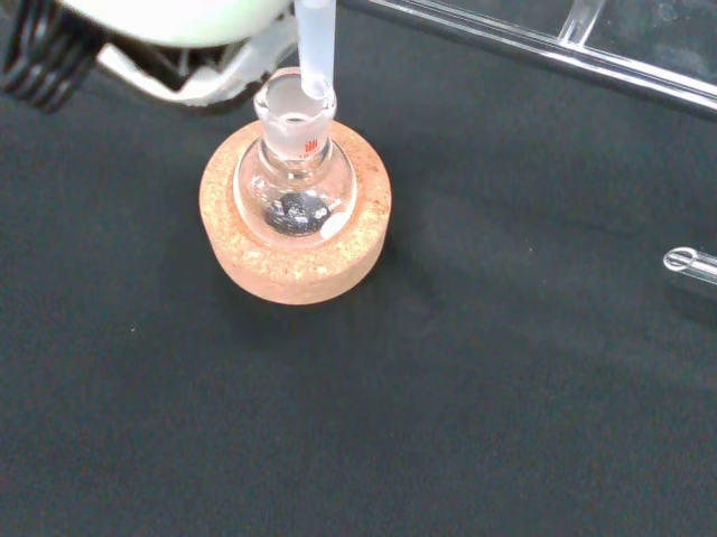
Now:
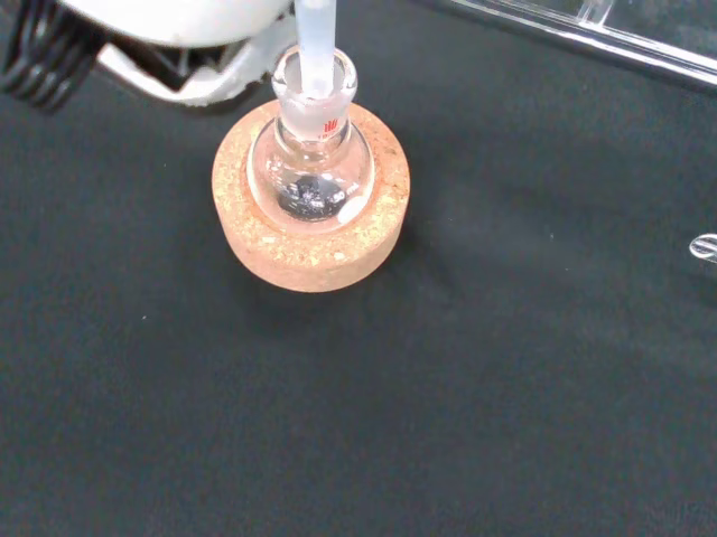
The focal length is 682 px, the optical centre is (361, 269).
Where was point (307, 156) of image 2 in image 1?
[291, 173]
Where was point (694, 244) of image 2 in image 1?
[667, 257]
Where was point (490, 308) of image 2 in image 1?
[470, 319]
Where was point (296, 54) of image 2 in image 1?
[276, 78]
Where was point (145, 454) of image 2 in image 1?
[133, 463]
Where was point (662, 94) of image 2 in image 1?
[639, 111]
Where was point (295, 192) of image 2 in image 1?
[279, 209]
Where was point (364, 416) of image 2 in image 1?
[347, 425]
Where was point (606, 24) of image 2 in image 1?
[586, 43]
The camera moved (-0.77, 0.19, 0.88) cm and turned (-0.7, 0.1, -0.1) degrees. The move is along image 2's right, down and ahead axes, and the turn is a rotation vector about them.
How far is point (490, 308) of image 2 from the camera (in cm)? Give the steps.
Match in image 1: (470, 319)
Lens distortion: small
Without the rotation = (470, 319) rotated by (0.7, -0.1, 0.1) degrees = (469, 311)
Parallax in x = 469 − 490 = -21 px
Pixels from centre = 469 − 361 = 108 px
Depth = (focal length × move right − pixels from centre × move ahead) ÷ parallax = (682 × (-0.77) − 108 × 0.88) ÷ (-21) = (-525.14 − 95.04) ÷ (-21) = -620.18 ÷ (-21) = 29.5 cm
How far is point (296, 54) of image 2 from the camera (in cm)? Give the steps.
Match in image 1: (276, 78)
Lens distortion: small
Without the rotation = (276, 78) rotated by (0.7, -0.1, 0.1) degrees = (275, 69)
Parallax in x = 275 − 296 = -21 px
Pixels from centre = 275 − 361 = -86 px
Depth = (focal length × move right − pixels from centre × move ahead) ÷ parallax = (682 × (-0.77) − (-86) × 0.88) ÷ (-21) = (-525.14 − (-75.68)) ÷ (-21) = -449.46 ÷ (-21) = 21.4 cm
